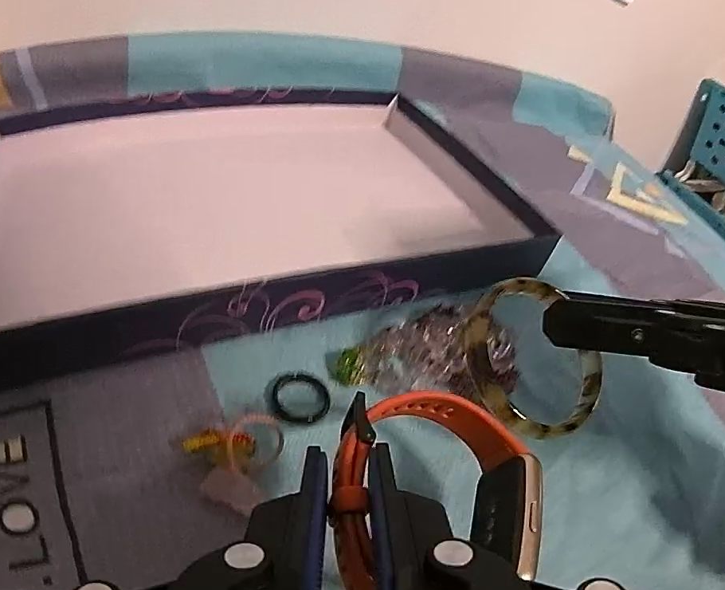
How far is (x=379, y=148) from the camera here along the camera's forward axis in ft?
1.16

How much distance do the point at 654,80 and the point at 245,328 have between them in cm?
79.2

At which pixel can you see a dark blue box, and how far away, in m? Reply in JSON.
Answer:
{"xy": [117, 344], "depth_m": 0.163}

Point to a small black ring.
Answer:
[298, 397]

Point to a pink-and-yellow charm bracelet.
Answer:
(237, 447)

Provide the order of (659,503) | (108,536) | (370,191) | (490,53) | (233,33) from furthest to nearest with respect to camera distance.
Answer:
(490,53) > (233,33) > (370,191) > (659,503) > (108,536)

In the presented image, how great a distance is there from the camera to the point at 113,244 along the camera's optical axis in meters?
0.22

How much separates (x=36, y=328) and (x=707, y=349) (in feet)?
0.69

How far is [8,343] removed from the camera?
13.5 centimetres

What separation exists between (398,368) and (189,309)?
83mm

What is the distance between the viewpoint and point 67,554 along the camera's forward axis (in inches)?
4.56

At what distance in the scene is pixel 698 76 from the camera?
688mm

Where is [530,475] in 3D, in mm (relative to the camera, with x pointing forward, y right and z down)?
(106, 40, 42)

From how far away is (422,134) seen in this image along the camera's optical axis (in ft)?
1.17

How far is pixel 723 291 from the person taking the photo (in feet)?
1.16

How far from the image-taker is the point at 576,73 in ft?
1.90

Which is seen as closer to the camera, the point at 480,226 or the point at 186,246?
the point at 186,246

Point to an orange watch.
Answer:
[444, 431]

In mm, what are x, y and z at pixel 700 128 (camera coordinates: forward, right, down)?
(753, 659, -339)

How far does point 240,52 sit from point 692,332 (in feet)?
1.30

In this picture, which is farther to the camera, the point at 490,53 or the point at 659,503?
the point at 490,53
